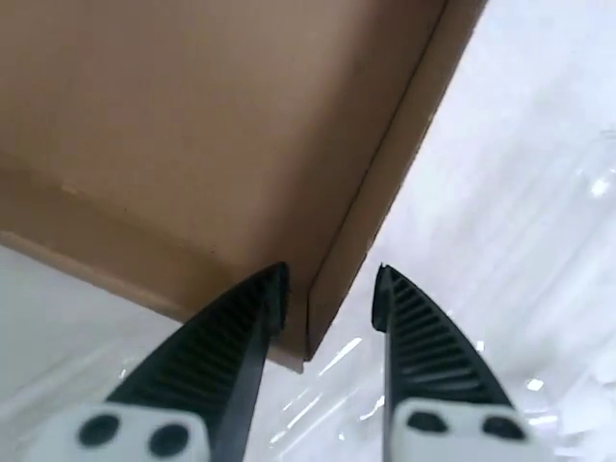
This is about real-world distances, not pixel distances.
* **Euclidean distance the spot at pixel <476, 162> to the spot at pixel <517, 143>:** 1.9 centimeters
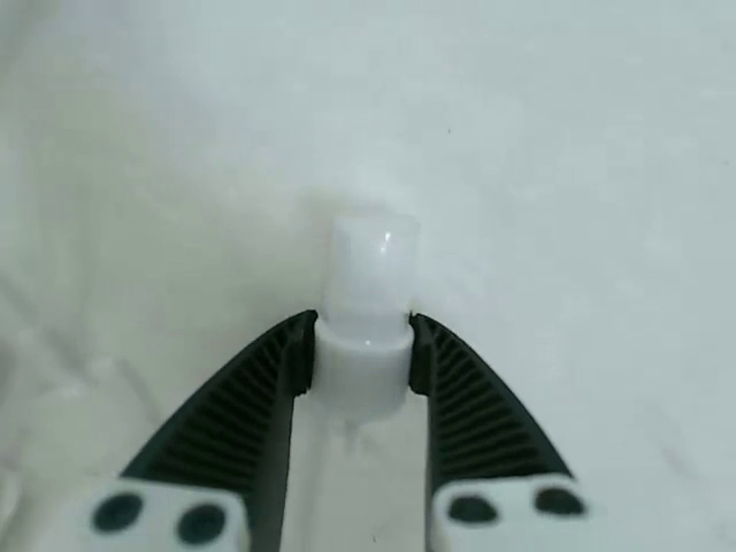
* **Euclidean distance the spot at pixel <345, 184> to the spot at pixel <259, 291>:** 3.5 centimeters
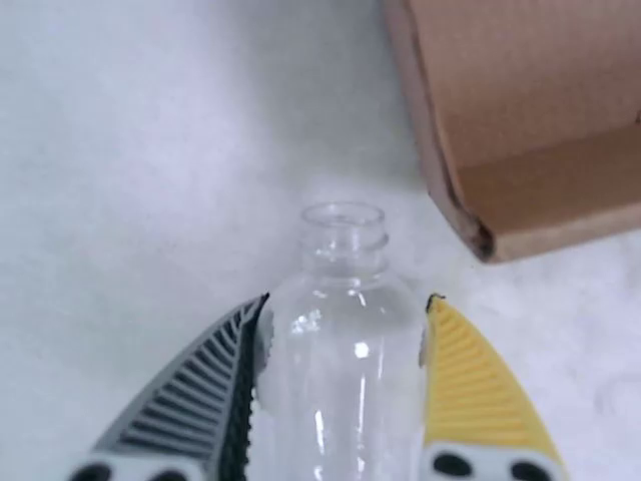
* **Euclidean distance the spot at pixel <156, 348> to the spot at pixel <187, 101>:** 7.4 centimeters
